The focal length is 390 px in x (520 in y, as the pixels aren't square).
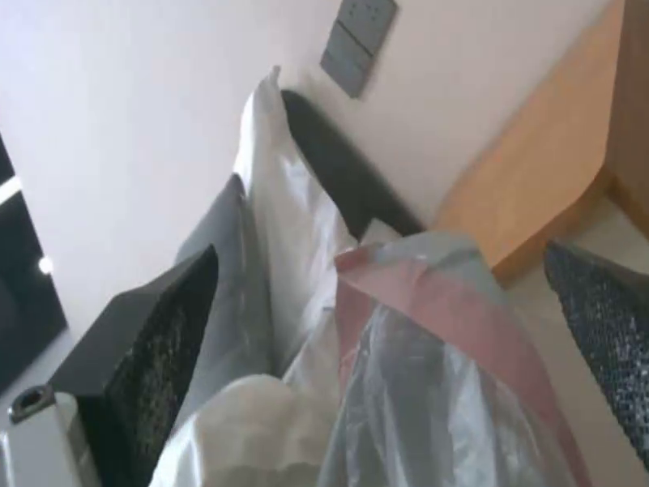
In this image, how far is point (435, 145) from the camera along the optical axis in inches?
29.56

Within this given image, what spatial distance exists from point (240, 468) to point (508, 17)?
60.0 cm

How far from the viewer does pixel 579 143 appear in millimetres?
350

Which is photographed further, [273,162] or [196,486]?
[273,162]

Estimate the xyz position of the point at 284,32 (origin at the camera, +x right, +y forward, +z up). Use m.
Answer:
(-0.081, 0.814, 0.325)

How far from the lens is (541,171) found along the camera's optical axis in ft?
1.313

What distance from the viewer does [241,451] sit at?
1.534 feet

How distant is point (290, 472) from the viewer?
49.7 centimetres

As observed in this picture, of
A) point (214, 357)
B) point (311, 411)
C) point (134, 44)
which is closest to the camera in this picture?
point (311, 411)

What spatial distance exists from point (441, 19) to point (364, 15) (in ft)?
0.459

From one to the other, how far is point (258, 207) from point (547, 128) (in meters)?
0.549

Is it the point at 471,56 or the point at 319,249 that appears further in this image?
the point at 319,249

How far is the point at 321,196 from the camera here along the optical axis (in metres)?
0.807

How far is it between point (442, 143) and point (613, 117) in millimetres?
421

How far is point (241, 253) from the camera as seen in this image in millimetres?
770

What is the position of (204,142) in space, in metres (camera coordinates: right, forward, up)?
(-0.340, 1.141, 0.216)

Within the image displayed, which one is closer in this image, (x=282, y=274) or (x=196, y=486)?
(x=196, y=486)

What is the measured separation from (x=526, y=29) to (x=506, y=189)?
0.232 metres

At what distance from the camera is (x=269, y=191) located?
826 millimetres

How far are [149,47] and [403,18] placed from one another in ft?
2.360

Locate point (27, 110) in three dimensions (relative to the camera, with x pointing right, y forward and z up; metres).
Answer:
(-1.199, 1.654, 0.404)

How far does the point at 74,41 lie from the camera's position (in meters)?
1.230

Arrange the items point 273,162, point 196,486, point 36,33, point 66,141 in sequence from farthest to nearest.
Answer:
point 66,141 → point 36,33 → point 273,162 → point 196,486
